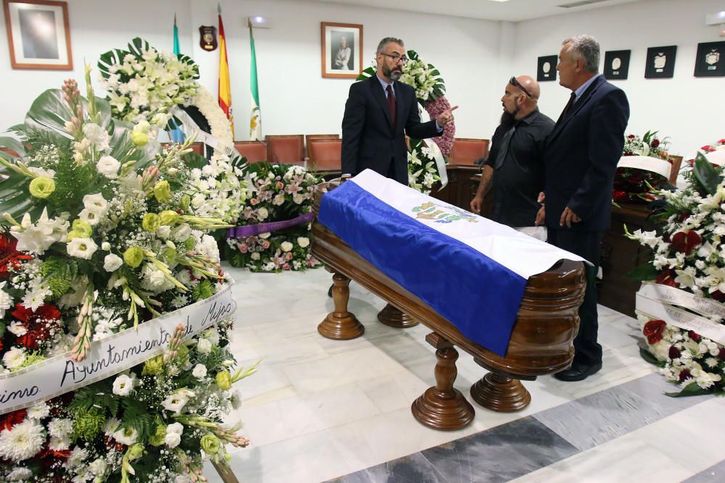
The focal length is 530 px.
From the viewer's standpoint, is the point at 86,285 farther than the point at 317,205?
No

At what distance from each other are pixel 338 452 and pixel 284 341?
1.03 meters

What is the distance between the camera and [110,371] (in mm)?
1198

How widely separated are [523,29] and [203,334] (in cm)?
927

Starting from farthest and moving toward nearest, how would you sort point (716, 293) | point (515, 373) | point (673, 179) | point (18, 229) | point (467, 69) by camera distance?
point (467, 69), point (673, 179), point (716, 293), point (515, 373), point (18, 229)

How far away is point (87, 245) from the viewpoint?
1117 millimetres

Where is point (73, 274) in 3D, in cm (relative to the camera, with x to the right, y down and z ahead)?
(-64, 7, 118)

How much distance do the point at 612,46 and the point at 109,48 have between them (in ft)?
22.5

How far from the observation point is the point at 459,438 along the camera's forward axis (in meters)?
2.14

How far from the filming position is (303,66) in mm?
7660

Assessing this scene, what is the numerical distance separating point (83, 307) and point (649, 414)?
230cm

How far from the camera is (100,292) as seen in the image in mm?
1249

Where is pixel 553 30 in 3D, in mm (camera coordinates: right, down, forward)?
(3097, -3432, 8578)

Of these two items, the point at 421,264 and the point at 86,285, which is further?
the point at 421,264

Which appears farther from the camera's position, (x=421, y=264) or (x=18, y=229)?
(x=421, y=264)

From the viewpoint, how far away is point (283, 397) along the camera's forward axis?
2414 mm

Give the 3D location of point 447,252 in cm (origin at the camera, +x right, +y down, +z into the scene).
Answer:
(31, 4, 189)

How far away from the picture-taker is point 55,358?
1.13 m

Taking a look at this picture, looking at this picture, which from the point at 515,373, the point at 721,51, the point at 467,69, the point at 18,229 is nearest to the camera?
the point at 18,229

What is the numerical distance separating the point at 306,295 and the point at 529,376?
2.14m

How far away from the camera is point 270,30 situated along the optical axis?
7324mm

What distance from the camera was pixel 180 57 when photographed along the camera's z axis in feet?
10.4

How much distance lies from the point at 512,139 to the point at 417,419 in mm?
1511
